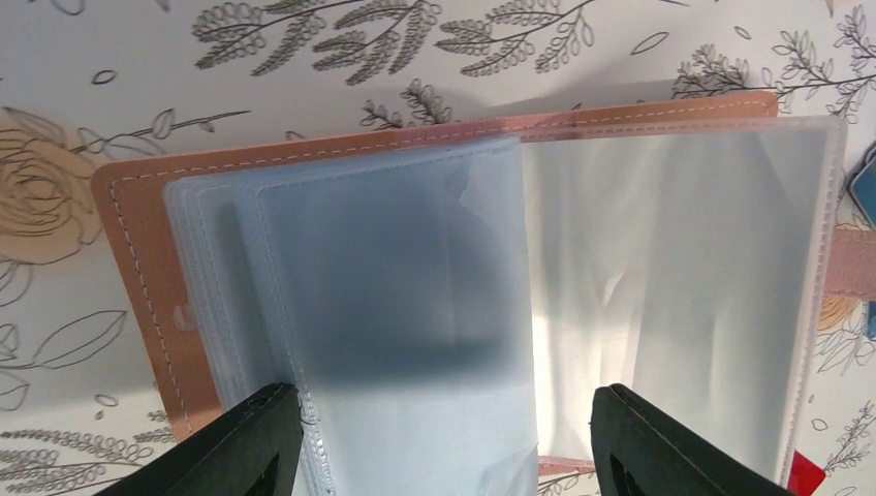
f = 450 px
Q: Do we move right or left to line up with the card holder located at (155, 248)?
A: Left
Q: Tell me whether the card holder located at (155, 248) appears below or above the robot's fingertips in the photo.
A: Above
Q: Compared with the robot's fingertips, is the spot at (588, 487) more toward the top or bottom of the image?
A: Bottom
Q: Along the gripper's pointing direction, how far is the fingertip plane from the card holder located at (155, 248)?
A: Approximately 0.9 cm
